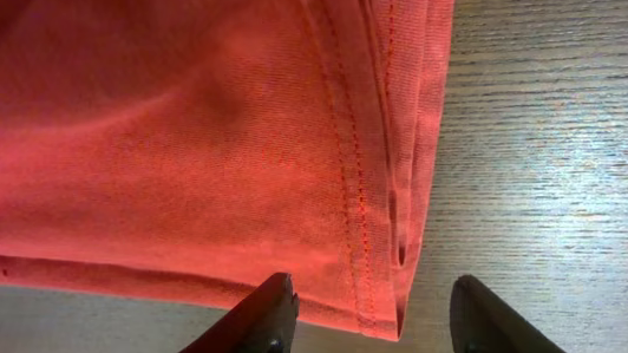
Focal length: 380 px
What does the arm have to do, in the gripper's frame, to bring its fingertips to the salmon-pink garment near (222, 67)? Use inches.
left: 1.6 / up: 1.9 / forward: 1.2

